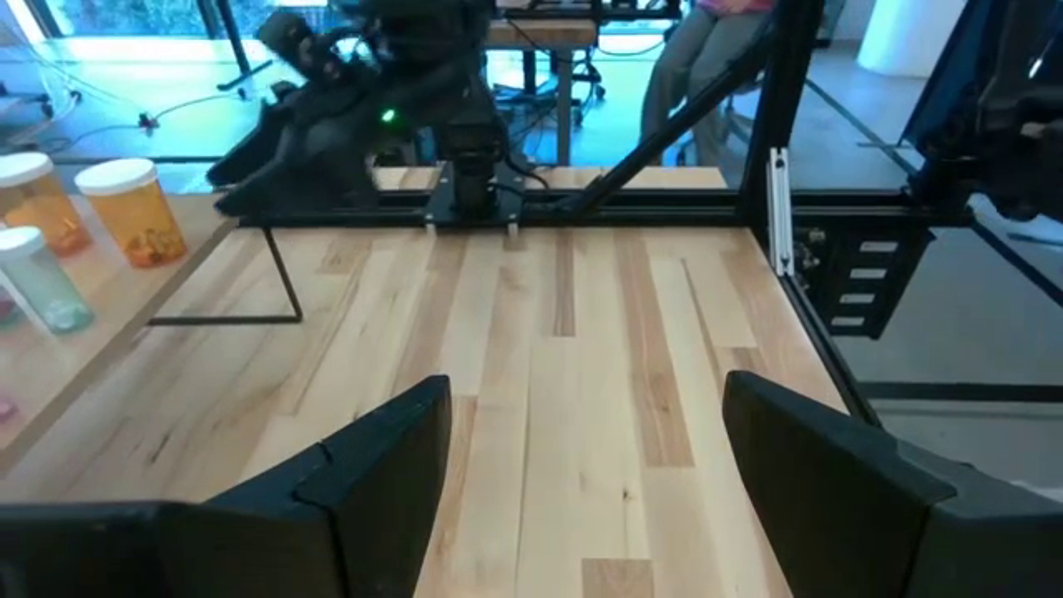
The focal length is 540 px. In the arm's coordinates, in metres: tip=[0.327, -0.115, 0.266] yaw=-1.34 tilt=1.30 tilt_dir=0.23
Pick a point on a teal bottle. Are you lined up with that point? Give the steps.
Teal bottle: pixel (45, 284)
Spot straight below the gripper: below the image
Error right in the image: about -0.300 m
Error up in the image: about 0.183 m
Image right, in the arm's axes = (cos(yaw), sin(yaw)) = (cos(-1.34), sin(-1.34)) = (0.229, -0.973)
Image up, in the arm's axes = (-sin(yaw), cos(yaw)) = (0.973, 0.229)
Move = error right * image right + error up * image up = -0.300 * (0.229, -0.973) + 0.183 * (0.973, 0.229) = (0.109, 0.334) m
Goal = tip + move = (0.327, -0.115) + (0.109, 0.334) = (0.436, 0.219) m
Distance to move = sqrt(0.109^2 + 0.334^2) = 0.351 m
Lined up (within 0.02 m)? 0.351 >= 0.02, so no
